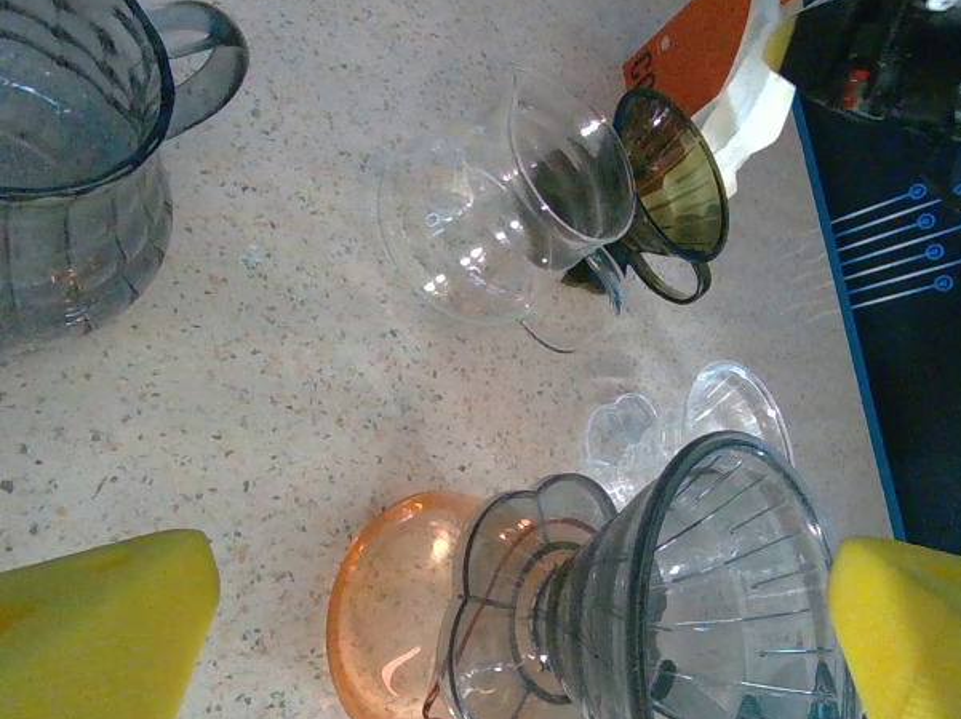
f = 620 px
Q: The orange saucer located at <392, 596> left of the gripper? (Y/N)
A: Y
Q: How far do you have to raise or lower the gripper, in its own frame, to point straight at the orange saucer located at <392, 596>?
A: It's 14.7 cm down.
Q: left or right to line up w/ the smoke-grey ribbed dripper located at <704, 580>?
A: The smoke-grey ribbed dripper located at <704, 580>? right.
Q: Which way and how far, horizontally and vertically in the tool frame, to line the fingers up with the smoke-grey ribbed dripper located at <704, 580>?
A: Go 6.0 cm right and 8.8 cm down.
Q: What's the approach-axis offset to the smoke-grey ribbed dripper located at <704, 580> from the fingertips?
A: 7.7 cm more.
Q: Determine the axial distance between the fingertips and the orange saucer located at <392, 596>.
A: 11.9 cm along the approach axis.
